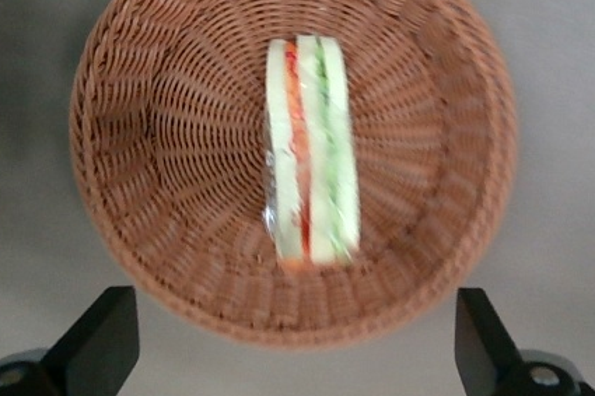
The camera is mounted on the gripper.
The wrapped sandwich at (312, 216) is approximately 5 centimetres in width.
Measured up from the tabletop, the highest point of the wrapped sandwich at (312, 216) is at 12 centimetres.
